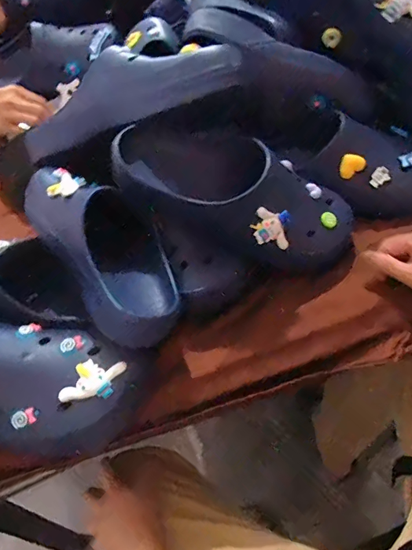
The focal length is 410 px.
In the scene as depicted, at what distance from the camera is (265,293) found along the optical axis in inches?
18.59

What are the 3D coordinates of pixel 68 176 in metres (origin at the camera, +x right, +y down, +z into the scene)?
(-0.155, -0.111, 0.462)

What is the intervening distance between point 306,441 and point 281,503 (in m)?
0.142

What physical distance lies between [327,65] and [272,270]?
0.903 feet

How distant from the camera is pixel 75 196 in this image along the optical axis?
43.5cm

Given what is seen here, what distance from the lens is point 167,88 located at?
1.412 ft

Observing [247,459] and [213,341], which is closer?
[213,341]

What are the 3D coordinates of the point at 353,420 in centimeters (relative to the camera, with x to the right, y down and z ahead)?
(33.0, 32.4, 93.2)

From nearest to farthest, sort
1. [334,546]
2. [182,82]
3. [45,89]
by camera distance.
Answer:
[182,82] → [45,89] → [334,546]

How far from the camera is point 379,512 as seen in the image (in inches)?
34.59

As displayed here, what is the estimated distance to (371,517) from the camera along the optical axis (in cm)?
88.4

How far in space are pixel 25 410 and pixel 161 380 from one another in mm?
135

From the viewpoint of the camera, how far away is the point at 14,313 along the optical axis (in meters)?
0.443

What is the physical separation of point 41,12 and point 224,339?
0.754m

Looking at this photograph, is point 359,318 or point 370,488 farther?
point 370,488

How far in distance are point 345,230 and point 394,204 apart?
9.4cm

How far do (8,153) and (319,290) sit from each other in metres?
0.554

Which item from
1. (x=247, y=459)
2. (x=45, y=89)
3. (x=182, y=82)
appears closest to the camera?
(x=182, y=82)

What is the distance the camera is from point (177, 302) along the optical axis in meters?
0.414

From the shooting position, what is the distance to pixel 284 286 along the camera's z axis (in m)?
0.472

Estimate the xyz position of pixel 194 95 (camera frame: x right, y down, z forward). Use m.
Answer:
(-0.012, -0.191, 0.428)

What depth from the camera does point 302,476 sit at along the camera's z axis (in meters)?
0.956

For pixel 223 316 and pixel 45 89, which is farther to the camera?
pixel 45 89
